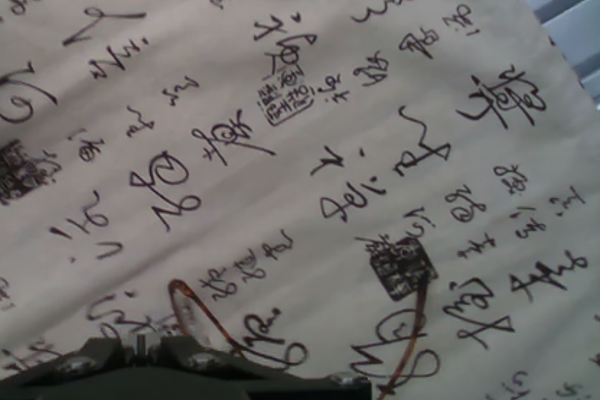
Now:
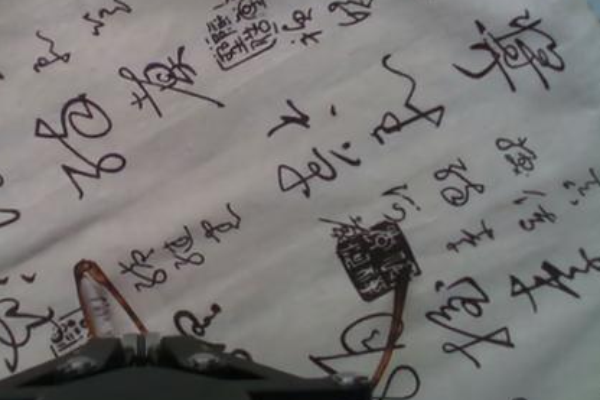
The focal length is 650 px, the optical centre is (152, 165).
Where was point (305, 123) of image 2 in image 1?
[339, 163]
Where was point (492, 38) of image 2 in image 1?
[486, 88]
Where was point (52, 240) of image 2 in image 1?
[148, 265]
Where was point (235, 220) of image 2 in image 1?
[288, 242]
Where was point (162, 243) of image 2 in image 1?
[232, 262]
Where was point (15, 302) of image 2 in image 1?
[121, 313]
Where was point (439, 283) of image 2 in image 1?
[452, 284]
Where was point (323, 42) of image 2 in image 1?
[351, 99]
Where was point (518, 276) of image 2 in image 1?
[516, 275]
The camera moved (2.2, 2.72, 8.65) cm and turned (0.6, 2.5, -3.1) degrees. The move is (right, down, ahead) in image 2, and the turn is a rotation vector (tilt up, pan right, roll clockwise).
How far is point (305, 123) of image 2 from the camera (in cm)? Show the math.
In image 1: (339, 163)
Lens distortion: small
Corrected for the turn = (339, 163) rotated by (-0.6, -2.5, 3.1) degrees = (308, 179)
Parallax in y = 179 − 123 = 56 px
Pixels from centre = 179 − 165 = 14 px
Depth = (focal length × move down − pixels from centre × move ahead) ÷ parallax = (650 × 2.72 − 14 × 8.65) ÷ 56 = (1768 − 121.1) ÷ 56 = 1646.9 ÷ 56 = 29.4 cm
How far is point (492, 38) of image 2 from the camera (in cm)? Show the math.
In image 1: (486, 88)
Lens distortion: small
Corrected for the turn = (486, 88) rotated by (-0.6, -2.5, 3.1) degrees = (454, 113)
Parallax in y = 113 − 38 = 75 px
Pixels from centre = 113 − 165 = -52 px
Depth = (focal length × move down − pixels from centre × move ahead) ÷ parallax = (650 × 2.72 − (-52) × 8.65) ÷ 75 = (1768 − (-449.8)) ÷ 75 = 2217.8 ÷ 75 = 29.6 cm
